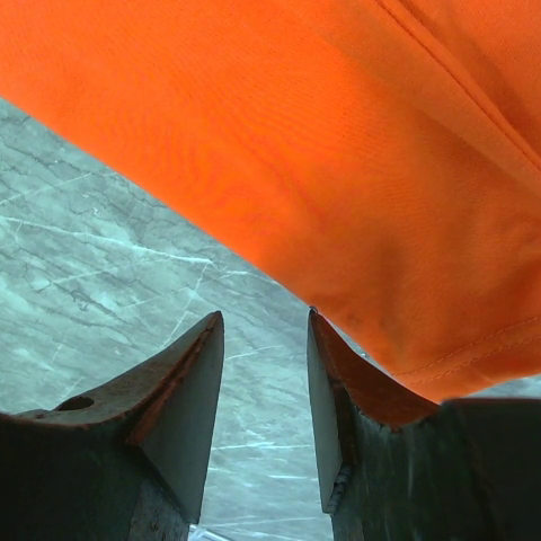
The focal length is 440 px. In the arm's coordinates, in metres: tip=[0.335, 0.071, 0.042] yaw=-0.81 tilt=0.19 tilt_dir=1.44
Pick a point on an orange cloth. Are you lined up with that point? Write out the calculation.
Orange cloth: at (417, 160)
Going straight down, the gripper lands at: (274, 269)
Gap right in the image ≈ 0.044 m
Gap up in the image ≈ 0.048 m
Image right, in the arm's axes = (cos(yaw), sin(yaw)) = (cos(-0.81), sin(-0.81)) = (0.689, -0.724)
Image up, in the arm's axes = (-sin(yaw), cos(yaw)) = (0.724, 0.689)
Move = gap right × image right + gap up × image up = 0.044 × (0.689, -0.724) + 0.048 × (0.724, 0.689) = (0.065, 0.001) m
New position = tip + move = (0.335, 0.071) + (0.065, 0.001) = (0.400, 0.072) m
Distance to move = √(0.065² + 0.001²) = 0.065 m
Lined up (within 0.02 m)? 0.065 ≥ 0.02, so no
